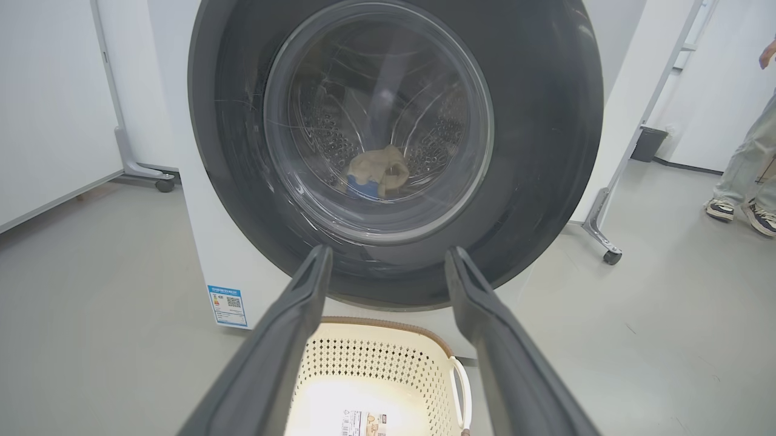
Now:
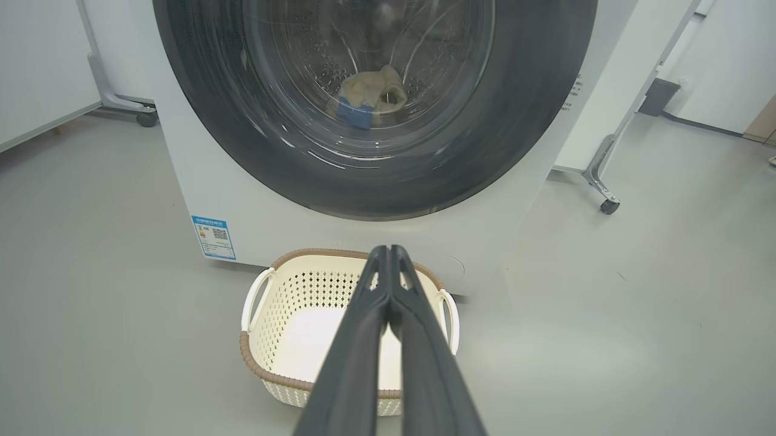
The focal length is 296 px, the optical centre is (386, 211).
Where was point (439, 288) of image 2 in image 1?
[449, 355]
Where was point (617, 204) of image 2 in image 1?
[619, 255]
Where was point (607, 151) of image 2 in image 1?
[603, 203]
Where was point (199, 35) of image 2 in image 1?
[228, 134]
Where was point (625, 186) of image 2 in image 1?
[625, 234]
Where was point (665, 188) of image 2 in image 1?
[665, 235]
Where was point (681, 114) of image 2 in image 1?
[672, 158]
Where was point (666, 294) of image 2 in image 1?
[678, 348]
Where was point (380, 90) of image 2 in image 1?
[384, 166]
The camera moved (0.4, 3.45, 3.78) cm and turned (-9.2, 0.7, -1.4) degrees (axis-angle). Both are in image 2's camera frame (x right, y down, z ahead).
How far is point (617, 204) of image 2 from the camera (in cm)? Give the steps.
In image 1: (619, 255)
Lens distortion: small
Without the rotation = (619, 255) rotated by (9.2, -0.7, 1.4) degrees = (610, 212)
Shift in y = 212 - 204 = 8 px, too small to triangulate
Depth by eye ~ 104.1 cm
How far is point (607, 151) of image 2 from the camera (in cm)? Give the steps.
In image 1: (603, 203)
Lens distortion: small
Without the rotation = (603, 203) rotated by (9.2, -0.7, 1.4) degrees = (602, 160)
Shift in y = 160 - 151 = 9 px, too small to triangulate
Depth by eye ~ 111.6 cm
